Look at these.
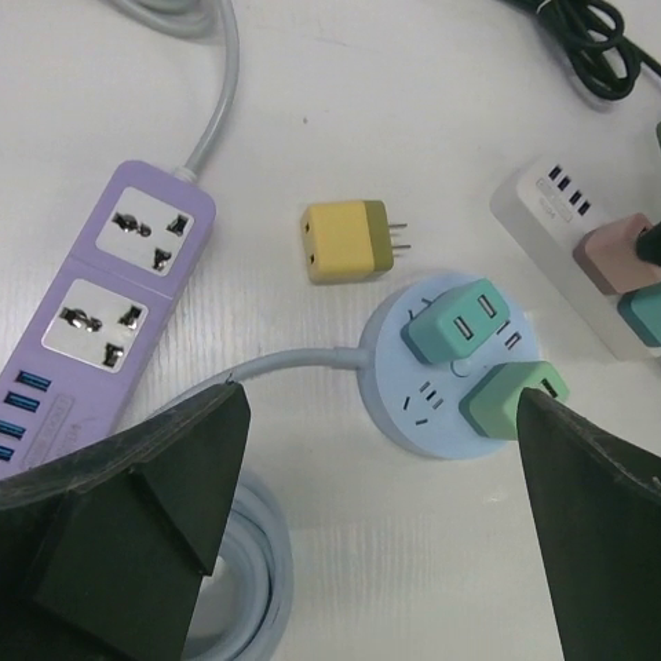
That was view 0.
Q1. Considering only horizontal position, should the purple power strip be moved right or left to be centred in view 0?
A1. right

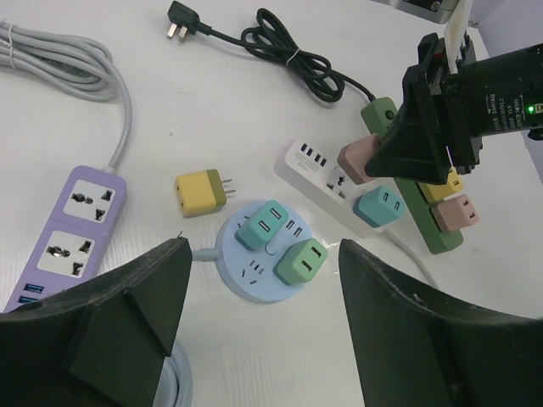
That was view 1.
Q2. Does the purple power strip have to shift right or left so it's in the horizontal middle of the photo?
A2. right

